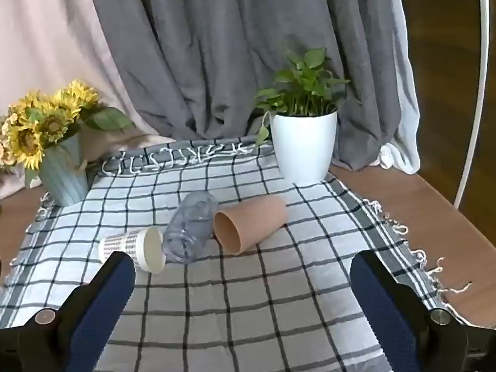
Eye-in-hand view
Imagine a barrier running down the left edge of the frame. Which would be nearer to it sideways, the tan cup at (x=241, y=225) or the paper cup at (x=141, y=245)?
the paper cup
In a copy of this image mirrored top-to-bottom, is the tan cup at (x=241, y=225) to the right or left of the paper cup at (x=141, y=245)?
right
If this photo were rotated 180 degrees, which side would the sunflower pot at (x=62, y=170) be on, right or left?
right
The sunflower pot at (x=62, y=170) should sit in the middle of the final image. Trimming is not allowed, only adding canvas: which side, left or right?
left
